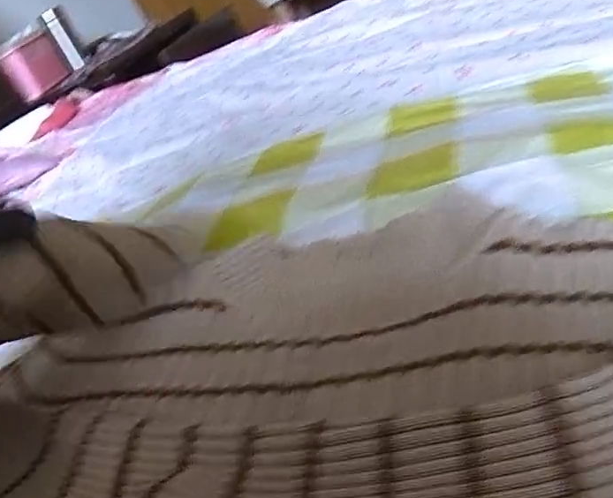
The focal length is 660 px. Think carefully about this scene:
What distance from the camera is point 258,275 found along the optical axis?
0.340m

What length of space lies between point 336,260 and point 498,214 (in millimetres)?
82

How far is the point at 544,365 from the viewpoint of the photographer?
8.25 inches

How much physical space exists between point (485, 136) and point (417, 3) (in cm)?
57.8

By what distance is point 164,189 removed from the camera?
0.635 meters

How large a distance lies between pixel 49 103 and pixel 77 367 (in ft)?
4.257

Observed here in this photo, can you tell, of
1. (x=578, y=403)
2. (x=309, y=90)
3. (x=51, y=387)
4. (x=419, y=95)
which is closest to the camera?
(x=578, y=403)

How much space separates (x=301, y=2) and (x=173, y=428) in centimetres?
181.0

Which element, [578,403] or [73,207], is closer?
[578,403]

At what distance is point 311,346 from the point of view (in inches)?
10.77

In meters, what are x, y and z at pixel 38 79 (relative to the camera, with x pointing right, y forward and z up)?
(-0.640, 1.514, 0.444)

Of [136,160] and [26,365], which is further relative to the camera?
[136,160]

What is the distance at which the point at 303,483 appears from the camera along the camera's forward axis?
0.684ft

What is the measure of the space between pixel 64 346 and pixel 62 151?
2.493 feet

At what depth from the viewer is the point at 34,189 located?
3.082 feet

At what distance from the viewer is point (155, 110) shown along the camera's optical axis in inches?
39.63

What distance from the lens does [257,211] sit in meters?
0.435

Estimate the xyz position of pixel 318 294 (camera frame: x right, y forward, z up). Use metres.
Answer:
(0.005, 0.304, -0.021)

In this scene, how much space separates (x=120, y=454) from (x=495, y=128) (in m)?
0.302

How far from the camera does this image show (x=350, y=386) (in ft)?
0.798

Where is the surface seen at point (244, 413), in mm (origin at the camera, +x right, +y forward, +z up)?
(-24, 254, -65)

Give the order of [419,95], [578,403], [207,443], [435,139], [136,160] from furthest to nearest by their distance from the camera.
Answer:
[136,160] → [419,95] → [435,139] → [207,443] → [578,403]

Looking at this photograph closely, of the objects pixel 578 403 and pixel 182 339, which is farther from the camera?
pixel 182 339
